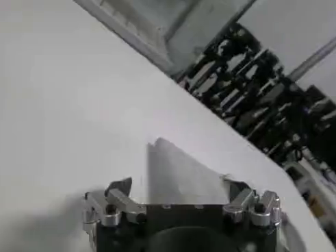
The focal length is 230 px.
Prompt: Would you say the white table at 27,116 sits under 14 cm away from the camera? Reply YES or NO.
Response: NO.

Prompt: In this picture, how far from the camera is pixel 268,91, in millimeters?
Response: ~1571 mm.

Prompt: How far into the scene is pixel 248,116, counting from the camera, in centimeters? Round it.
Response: ~157 cm.

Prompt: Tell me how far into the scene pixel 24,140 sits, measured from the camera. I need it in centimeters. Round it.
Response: ~20 cm.

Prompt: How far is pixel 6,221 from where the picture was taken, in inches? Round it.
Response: ~6 in.

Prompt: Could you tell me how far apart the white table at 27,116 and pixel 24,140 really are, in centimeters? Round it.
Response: ~3 cm.

